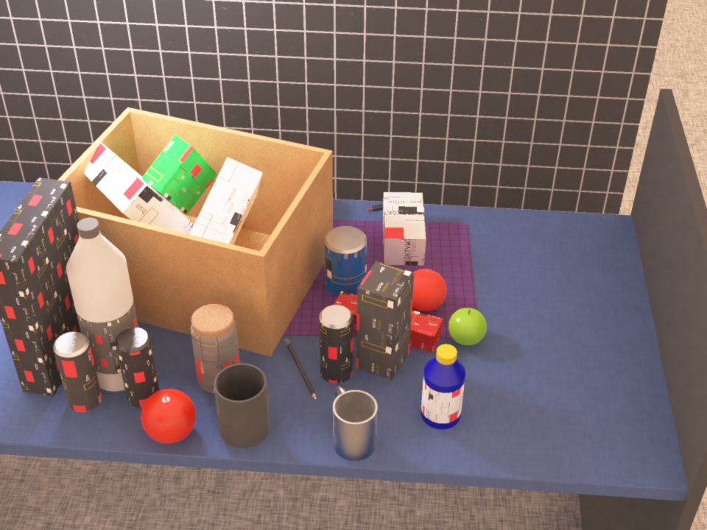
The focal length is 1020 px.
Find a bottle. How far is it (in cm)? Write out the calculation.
Location: (442, 389)
Edge pixels: (422, 384), (463, 389)
Apparent size = √((463 − 422)² + (389 − 384)²) = 41 px
Actual size ≈ 6.2 cm
Distance from the camera = focal length × actual size ÷ apparent size = 1020 × 6.2 ÷ 41 = 154.2 cm
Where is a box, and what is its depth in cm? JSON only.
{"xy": [384, 319], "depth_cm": 158.4}
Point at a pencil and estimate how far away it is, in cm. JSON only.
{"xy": [300, 368], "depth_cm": 167.6}
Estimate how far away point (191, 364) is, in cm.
169.0
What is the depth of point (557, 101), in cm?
205.0
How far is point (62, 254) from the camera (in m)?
1.598
